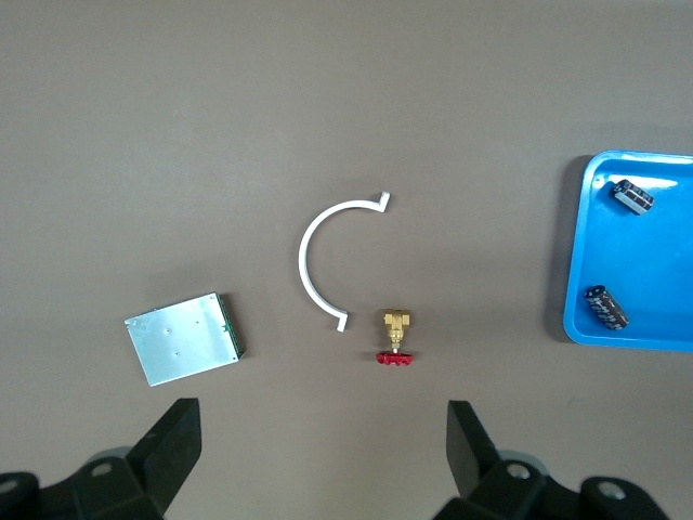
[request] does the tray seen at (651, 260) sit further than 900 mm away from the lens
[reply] no
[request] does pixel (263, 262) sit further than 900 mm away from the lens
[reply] no
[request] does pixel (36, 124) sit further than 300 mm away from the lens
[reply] yes
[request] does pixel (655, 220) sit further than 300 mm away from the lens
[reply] yes
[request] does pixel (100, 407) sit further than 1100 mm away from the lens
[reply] no
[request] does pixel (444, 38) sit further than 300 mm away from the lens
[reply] yes
